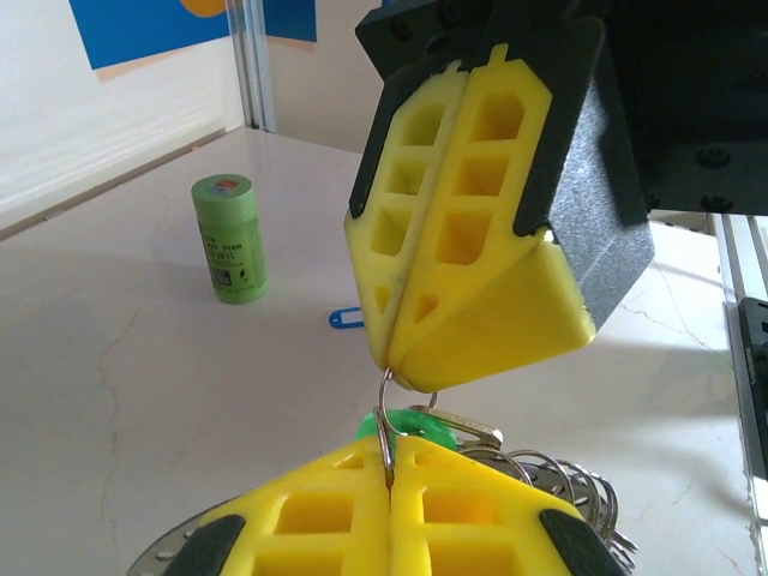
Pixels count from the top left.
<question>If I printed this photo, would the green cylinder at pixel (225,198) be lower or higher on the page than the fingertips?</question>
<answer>higher</answer>
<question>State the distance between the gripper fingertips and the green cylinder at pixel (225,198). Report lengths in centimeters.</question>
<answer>32</answer>
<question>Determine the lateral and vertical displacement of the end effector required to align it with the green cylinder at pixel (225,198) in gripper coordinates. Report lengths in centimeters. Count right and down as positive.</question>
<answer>-13, 3</answer>
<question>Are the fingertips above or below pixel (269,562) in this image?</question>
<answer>above</answer>
